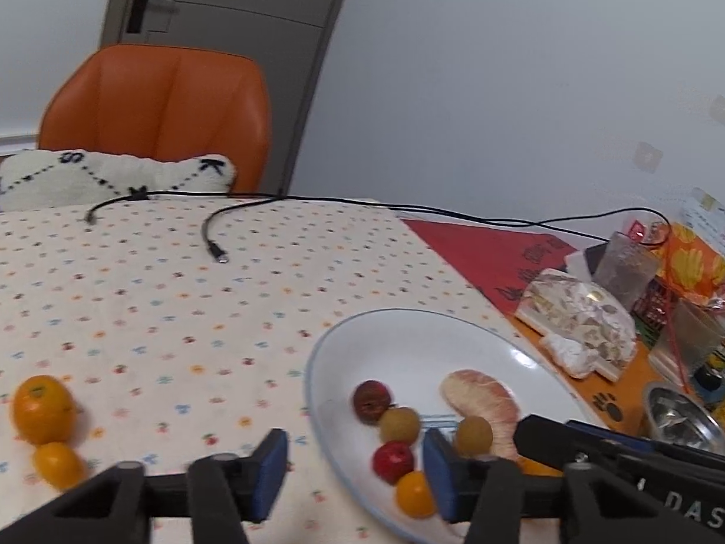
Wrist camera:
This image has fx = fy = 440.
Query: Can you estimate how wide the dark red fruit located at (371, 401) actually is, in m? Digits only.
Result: 0.023
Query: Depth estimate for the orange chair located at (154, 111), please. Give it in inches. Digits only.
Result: 28.7
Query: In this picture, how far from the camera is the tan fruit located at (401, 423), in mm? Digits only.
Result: 250
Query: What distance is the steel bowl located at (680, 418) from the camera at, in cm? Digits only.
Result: 35.3
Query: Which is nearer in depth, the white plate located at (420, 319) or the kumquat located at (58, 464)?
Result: kumquat
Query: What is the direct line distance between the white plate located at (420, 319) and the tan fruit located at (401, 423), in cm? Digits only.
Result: 10.7
